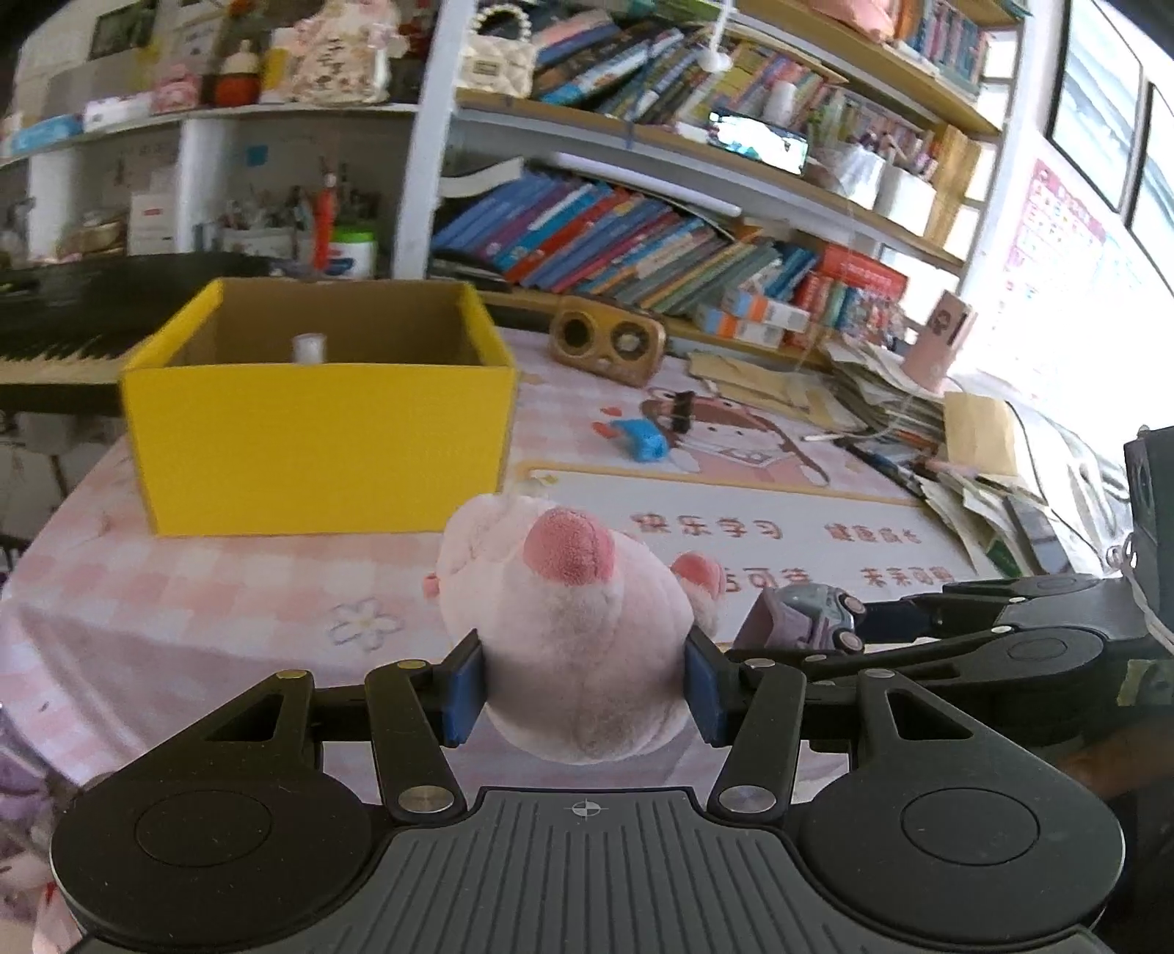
* **true distance the wooden speaker at (601, 339) to the cardboard box at (381, 439):** 390 millimeters
* **the wooden speaker_width:** 83 millimeters
* **lens-to-pen holder at (907, 197) distance:** 681 millimeters
* **length estimate for the wooden speaker:** 138 millimeters
* **the cardboard box at (381, 439) depth estimate:** 296 millimeters
